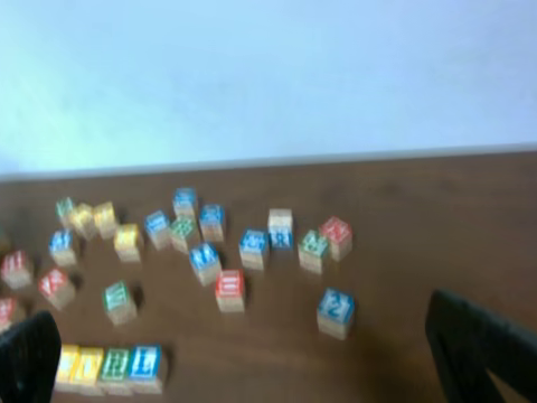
1. What's the remaining forward stroke to the green block near (x=113, y=373)? Roughly is fine.
around 19 centimetres
2. Estimate the left/right move needed to align the gripper with the green block near (x=113, y=373). Roughly is fine.
12 centimetres to the left
3. How much should the hand move up or down, in its own frame, to line up with the green block near (x=113, y=373)? Roughly is fine.
24 centimetres down
